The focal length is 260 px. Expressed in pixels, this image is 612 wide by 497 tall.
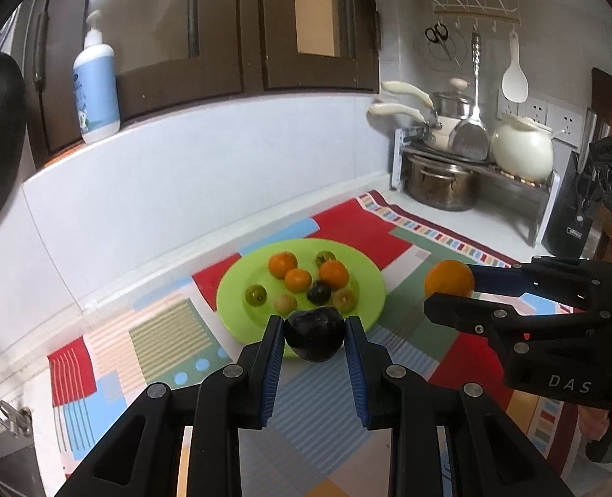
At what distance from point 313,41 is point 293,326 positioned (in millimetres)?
560

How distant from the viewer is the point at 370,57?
1.685ft

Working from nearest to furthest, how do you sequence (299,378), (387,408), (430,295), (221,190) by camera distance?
(387,408), (430,295), (299,378), (221,190)

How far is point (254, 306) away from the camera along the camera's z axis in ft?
1.05

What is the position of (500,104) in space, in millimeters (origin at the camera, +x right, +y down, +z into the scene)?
(509, -389, 459)

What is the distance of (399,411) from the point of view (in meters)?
0.06

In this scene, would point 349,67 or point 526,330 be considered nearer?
point 526,330

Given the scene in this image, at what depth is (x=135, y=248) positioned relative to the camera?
30.6 centimetres

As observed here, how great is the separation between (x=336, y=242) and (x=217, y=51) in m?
0.38

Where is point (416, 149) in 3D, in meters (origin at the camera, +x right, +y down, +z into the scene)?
(0.253, -0.231, 0.528)

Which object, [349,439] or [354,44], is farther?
[354,44]

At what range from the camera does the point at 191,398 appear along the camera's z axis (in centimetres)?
6.7

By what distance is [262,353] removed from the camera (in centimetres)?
8.9

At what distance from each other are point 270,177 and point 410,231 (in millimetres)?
276

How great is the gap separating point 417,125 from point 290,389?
2.379 feet

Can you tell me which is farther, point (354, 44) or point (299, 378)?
point (354, 44)

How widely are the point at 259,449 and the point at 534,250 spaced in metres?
0.60

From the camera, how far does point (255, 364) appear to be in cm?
8.3

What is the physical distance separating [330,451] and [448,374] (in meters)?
0.15

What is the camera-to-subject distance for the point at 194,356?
26.3 centimetres

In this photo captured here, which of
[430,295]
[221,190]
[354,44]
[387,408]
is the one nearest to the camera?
[387,408]

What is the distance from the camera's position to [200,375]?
0.791ft

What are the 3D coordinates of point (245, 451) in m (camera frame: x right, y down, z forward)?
(-0.056, 0.180, 0.172)
